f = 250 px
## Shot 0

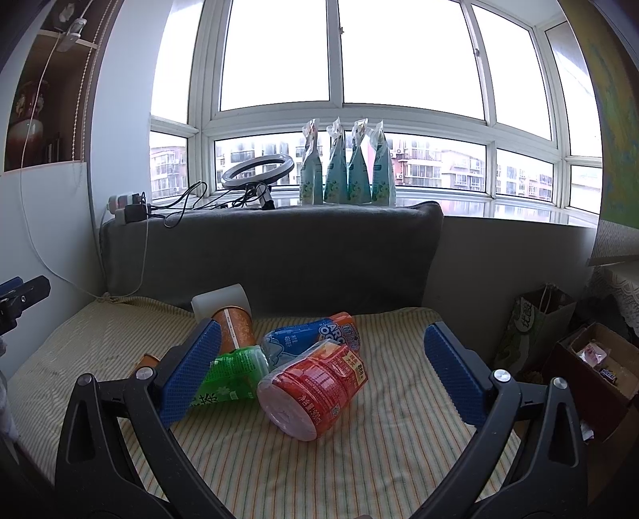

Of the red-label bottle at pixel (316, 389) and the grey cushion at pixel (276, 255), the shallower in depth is the red-label bottle.
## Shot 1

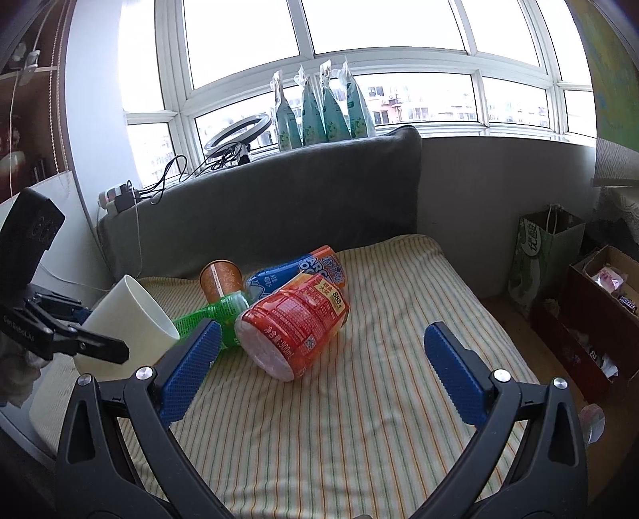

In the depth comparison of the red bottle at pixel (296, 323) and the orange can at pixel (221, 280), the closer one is the red bottle.
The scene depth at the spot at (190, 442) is 165 mm.
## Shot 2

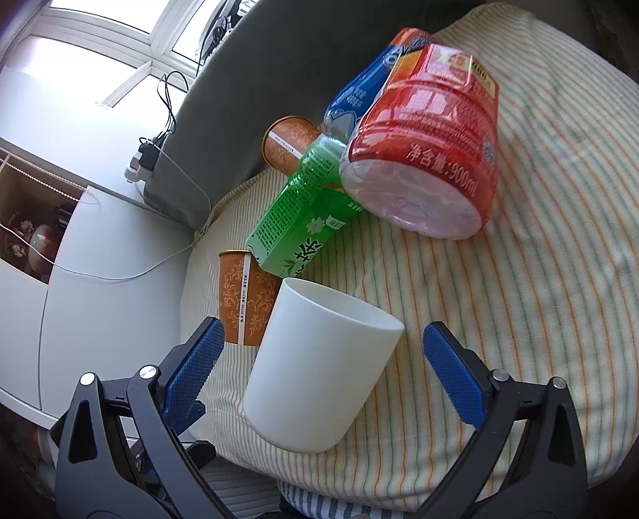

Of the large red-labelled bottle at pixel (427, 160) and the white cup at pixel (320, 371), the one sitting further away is the white cup.
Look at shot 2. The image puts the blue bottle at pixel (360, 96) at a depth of 163 mm.
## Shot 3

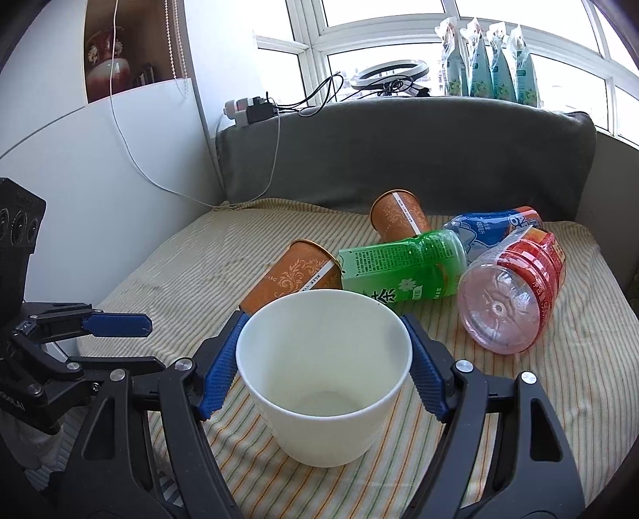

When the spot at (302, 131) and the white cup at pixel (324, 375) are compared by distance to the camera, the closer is the white cup at pixel (324, 375).
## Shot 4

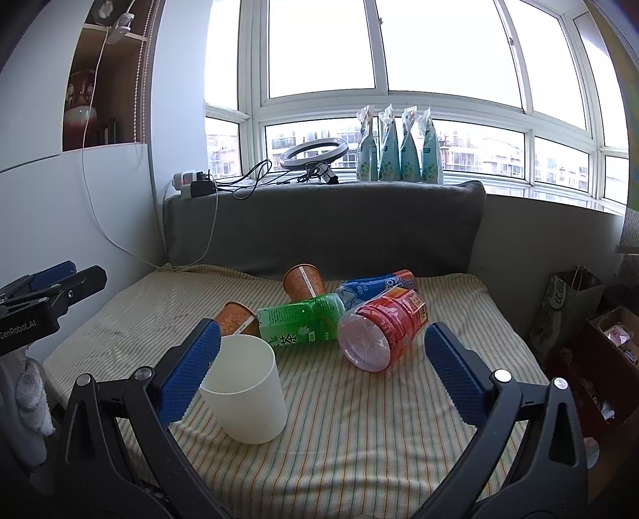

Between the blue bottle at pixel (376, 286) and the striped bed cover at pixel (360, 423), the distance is 208 mm.
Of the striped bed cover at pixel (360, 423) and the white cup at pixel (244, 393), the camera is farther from the striped bed cover.
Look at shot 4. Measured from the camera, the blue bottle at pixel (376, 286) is 367 mm away.
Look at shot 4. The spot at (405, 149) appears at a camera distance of 625 mm.
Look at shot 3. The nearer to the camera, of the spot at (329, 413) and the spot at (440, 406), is the spot at (440, 406).
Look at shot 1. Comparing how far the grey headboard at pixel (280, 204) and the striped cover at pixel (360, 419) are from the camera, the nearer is the striped cover.
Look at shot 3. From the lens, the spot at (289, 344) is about 130 mm away.
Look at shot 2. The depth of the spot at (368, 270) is 182 mm.
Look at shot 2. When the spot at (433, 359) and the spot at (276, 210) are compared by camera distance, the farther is the spot at (276, 210).
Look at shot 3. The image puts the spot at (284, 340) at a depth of 127 mm.
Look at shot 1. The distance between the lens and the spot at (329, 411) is 191 mm.
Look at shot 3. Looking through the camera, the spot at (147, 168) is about 451 mm away.
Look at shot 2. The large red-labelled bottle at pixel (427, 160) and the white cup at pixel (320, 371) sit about 101 mm from each other.
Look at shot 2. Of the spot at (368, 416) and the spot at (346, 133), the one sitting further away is the spot at (346, 133).
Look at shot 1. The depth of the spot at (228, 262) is 377 mm.
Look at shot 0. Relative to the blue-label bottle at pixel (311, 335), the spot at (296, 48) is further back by 676 mm.
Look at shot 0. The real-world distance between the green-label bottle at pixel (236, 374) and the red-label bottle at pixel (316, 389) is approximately 103 mm.
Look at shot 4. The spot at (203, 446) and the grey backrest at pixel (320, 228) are 465 mm apart.
